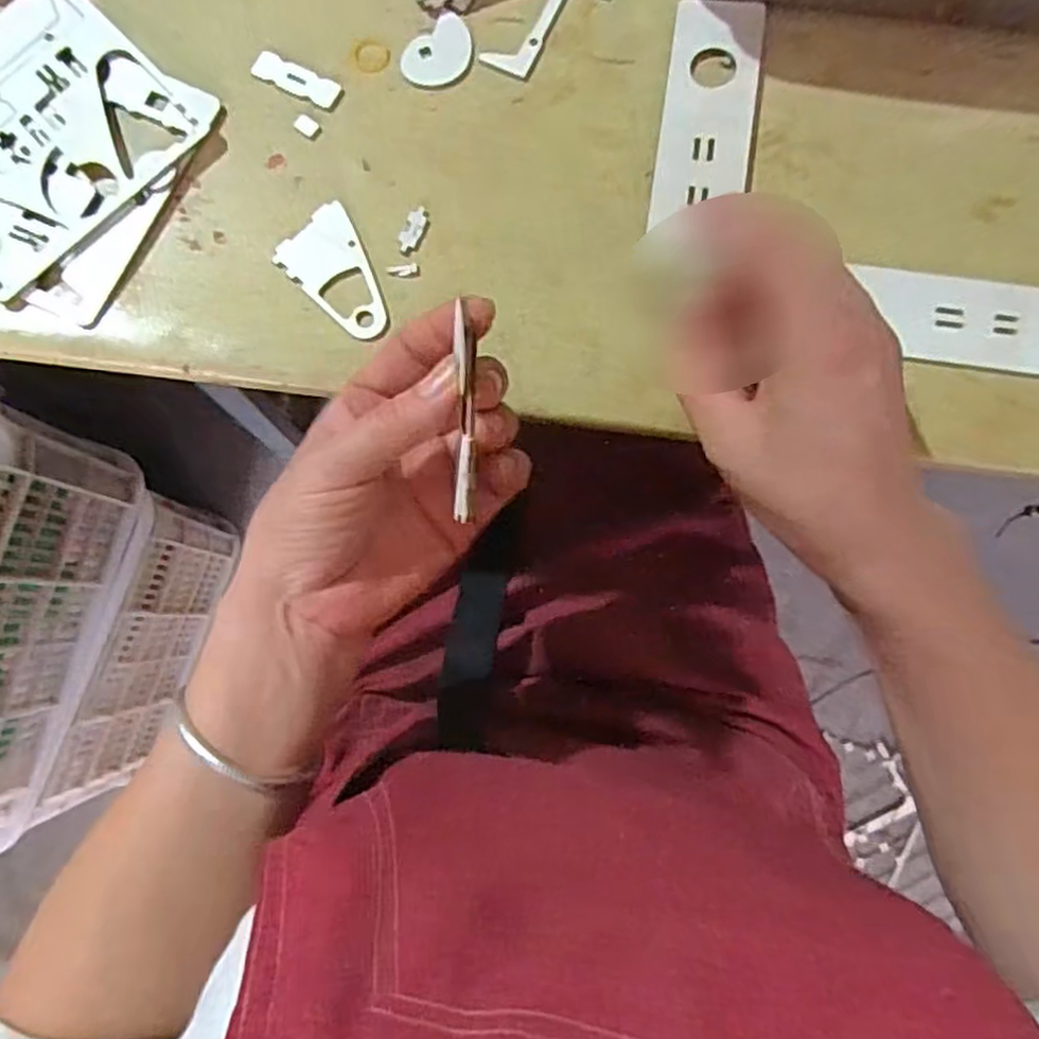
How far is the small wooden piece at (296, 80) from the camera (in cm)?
40.0
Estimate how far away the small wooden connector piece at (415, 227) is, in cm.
38.3
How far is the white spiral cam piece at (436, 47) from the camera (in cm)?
39.7
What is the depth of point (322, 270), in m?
0.379
